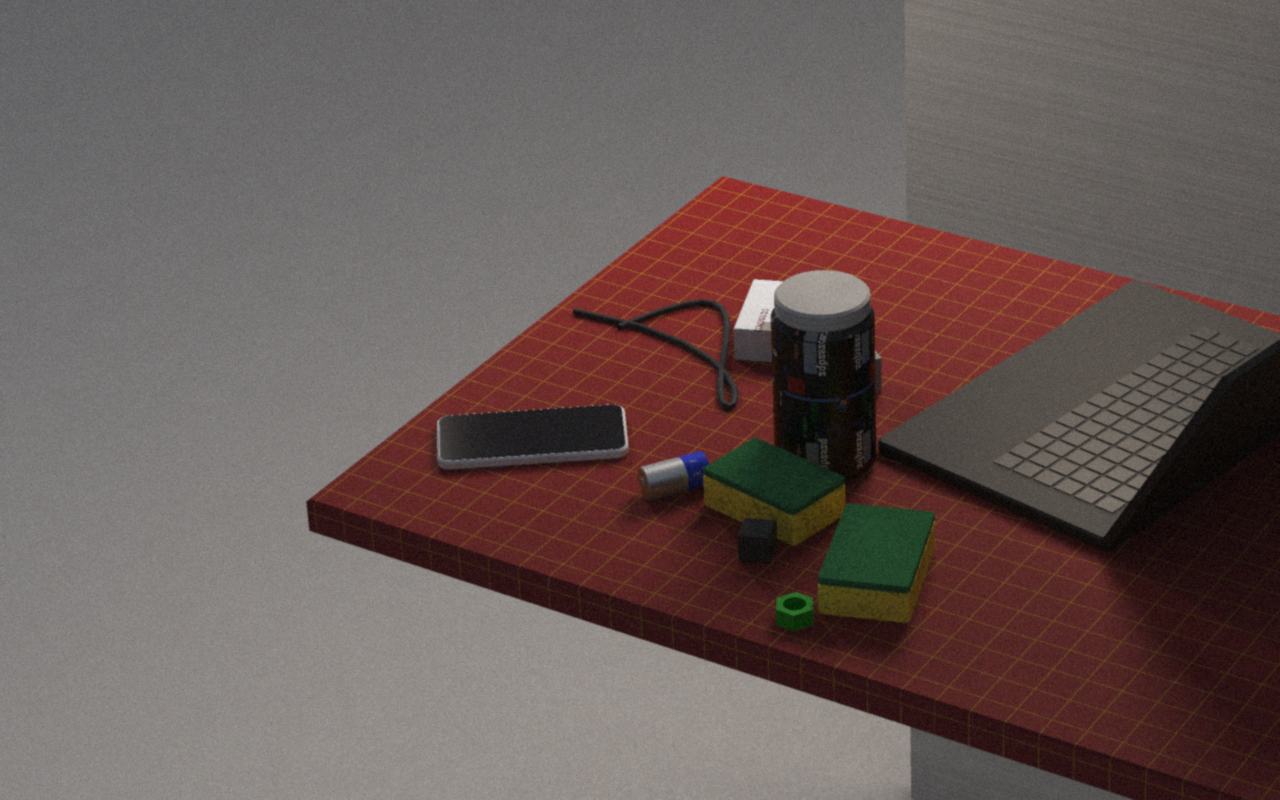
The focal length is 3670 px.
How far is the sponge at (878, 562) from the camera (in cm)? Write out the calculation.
Physical size ≈ 7.3 cm
Edge pixels: (825, 557), (927, 568)
Size in pixels = sqrt((927 - 825)^2 + (568 - 557)^2) = 103 px
Depth = focal length * physical size / size in pixels = 3670 * 7.3 / 103 = 260.1 cm
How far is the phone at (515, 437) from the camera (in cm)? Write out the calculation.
Physical size ≈ 14.5 cm
Edge pixels: (437, 443), (626, 430)
Size in pixels = sqrt((626 - 437)^2 + (443 - 430)^2) = 189 px
Depth = focal length * physical size / size in pixels = 3670 * 14.5 / 189 = 281.6 cm
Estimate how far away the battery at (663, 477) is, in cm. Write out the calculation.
Physical size ≈ 4.9 cm
Edge pixels: (639, 484), (702, 468)
Size in pixels = sqrt((702 - 639)^2 + (484 - 468)^2) = 65 px
Depth = focal length * physical size / size in pixels = 3670 * 4.9 / 65 = 276.7 cm
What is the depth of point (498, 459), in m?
2.790
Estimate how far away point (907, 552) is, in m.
2.609
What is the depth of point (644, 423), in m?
2.839
